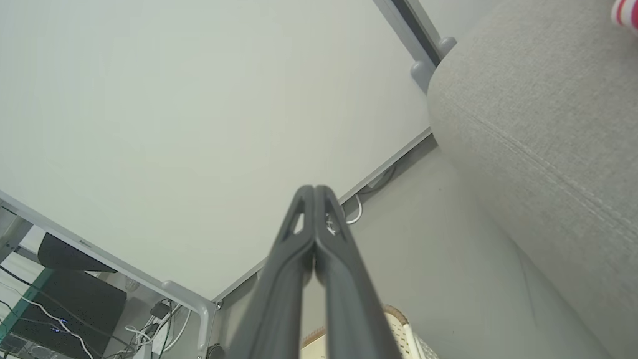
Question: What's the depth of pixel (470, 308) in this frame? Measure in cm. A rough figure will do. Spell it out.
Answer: fifty-three centimetres

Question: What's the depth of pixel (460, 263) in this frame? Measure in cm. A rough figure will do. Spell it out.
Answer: fifty-nine centimetres

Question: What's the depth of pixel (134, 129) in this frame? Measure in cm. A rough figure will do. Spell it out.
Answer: seventy centimetres

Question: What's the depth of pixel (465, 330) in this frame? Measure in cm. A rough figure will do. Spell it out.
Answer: fifty-one centimetres

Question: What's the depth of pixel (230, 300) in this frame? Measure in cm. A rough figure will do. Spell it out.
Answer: one hundred eight centimetres

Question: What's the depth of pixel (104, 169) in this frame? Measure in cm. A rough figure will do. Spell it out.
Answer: seventy-four centimetres

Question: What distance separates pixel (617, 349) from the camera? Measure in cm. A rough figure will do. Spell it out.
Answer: twenty-two centimetres

